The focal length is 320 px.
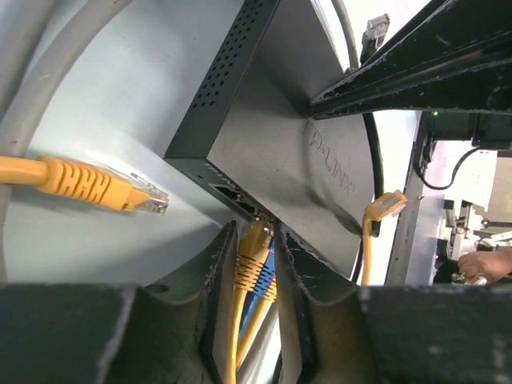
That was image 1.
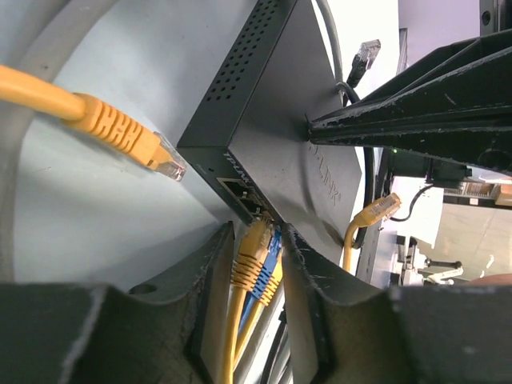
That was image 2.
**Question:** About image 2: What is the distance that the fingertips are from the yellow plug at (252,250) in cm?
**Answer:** 1.4

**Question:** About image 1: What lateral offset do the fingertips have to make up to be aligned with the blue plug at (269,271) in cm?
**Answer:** right: 1.3

